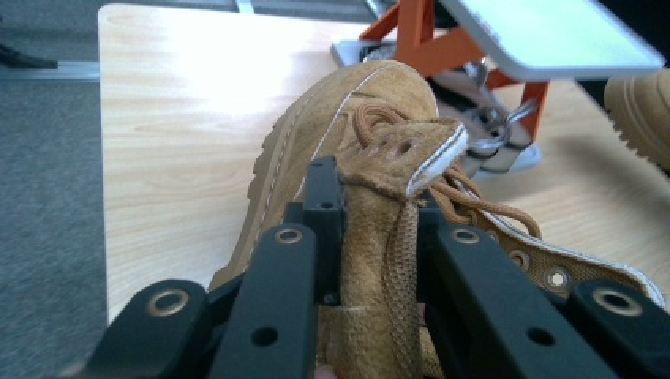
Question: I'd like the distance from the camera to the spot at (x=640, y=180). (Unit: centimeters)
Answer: 54.6

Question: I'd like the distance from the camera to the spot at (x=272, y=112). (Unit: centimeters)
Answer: 38.3

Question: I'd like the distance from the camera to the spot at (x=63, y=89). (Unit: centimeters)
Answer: 102.0

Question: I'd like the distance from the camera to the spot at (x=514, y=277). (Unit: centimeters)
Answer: 6.3

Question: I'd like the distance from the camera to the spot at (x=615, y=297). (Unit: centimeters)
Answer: 6.0

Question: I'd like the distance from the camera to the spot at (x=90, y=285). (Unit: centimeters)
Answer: 77.3

